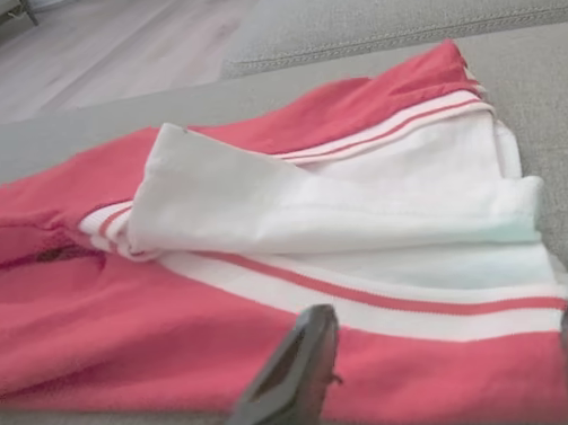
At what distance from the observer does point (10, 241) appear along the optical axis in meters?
0.234

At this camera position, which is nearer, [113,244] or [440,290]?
[440,290]

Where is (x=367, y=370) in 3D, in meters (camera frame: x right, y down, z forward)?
(0.021, 0.042, 0.147)

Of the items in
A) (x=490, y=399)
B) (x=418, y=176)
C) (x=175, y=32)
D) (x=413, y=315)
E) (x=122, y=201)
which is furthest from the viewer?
(x=175, y=32)

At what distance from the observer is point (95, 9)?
304.2 cm

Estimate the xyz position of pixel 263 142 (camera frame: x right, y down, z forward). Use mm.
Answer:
(-7, -28, 246)

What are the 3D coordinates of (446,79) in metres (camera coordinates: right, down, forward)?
(0.071, -0.060, 0.246)

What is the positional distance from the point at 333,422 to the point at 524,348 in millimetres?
56

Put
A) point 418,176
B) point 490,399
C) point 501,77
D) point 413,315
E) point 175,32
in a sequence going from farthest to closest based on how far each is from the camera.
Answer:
point 175,32 > point 501,77 > point 418,176 > point 413,315 > point 490,399

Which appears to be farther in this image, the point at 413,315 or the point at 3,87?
the point at 3,87

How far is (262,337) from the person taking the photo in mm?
169

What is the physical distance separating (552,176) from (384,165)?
0.065m

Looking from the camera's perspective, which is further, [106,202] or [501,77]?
[501,77]

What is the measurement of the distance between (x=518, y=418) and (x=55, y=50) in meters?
2.629

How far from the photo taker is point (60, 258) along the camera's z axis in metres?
0.232

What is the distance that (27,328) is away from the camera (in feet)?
0.654

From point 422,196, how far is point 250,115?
0.166m

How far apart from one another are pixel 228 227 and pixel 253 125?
0.082m

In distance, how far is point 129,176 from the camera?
0.245 m

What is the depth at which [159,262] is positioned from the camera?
0.674ft

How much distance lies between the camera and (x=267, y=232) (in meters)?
0.185

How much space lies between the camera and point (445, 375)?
0.447 ft
